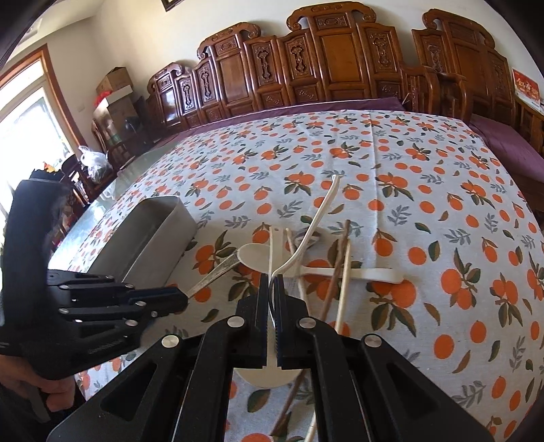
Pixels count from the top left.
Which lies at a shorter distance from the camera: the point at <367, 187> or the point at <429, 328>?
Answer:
the point at <429, 328>
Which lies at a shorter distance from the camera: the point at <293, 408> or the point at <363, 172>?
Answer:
the point at <293, 408>
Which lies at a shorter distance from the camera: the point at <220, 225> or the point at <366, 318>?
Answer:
the point at <366, 318>
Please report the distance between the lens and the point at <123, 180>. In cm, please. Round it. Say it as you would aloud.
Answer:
seventy centimetres
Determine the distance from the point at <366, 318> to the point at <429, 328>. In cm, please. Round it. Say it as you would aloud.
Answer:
six centimetres
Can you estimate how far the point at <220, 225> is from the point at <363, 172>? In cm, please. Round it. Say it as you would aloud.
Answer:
twenty-two centimetres
